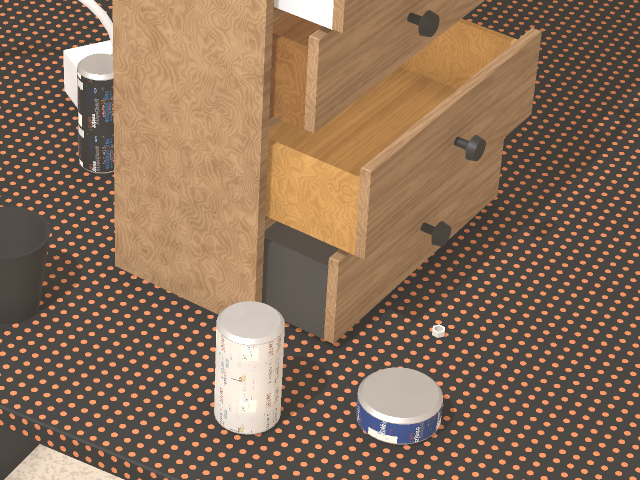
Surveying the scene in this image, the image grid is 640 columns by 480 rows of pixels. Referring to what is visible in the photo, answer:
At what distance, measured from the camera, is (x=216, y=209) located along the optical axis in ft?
7.315

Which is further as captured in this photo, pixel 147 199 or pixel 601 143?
pixel 601 143

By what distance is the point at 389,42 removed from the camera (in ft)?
7.183

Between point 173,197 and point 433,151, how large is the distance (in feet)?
0.899

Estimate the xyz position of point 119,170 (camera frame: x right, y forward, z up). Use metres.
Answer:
(-0.210, 2.286, 0.073)

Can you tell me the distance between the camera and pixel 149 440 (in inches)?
84.36

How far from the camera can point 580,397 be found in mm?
2227

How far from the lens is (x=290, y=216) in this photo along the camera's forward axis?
2203mm

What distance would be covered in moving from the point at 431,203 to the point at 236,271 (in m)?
0.230

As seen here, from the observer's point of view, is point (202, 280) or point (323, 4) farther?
point (202, 280)

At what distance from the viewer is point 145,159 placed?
7.398 ft

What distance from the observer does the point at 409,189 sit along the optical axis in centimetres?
219.7

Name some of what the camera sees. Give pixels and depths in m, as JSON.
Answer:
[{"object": "can", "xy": [248, 367], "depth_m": 2.100}]

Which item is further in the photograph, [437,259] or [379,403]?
[437,259]

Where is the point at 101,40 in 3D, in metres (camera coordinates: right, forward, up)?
(-0.274, 2.737, 0.250)

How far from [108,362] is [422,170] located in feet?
1.233

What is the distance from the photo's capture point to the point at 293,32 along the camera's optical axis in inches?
89.46

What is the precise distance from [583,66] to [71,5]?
25.88 inches
